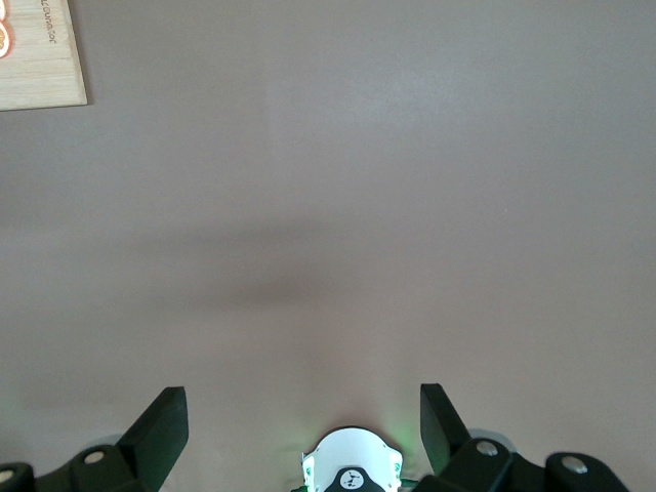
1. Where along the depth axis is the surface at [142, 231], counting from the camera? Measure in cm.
66.1 cm.
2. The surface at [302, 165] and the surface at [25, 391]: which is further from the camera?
The surface at [25, 391].
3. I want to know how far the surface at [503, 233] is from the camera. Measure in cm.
65.1 cm.
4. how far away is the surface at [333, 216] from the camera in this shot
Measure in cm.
65.0 cm.
